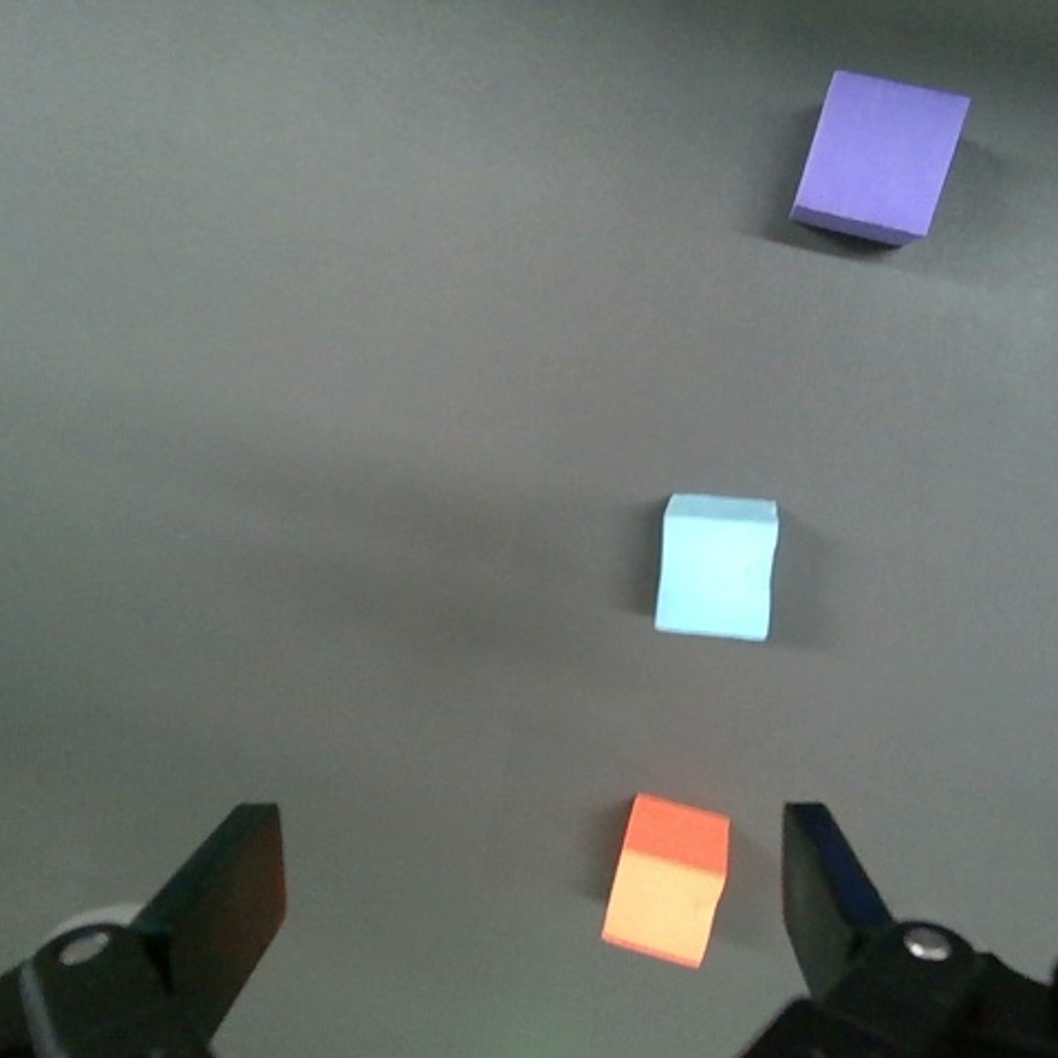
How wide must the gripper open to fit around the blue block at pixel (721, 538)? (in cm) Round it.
6 cm
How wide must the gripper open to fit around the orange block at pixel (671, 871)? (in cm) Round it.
6 cm
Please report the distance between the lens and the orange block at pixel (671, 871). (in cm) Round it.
48 cm
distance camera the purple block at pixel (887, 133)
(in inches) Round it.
15 in
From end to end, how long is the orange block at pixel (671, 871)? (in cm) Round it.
9 cm
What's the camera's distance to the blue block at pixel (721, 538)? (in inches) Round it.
17 in
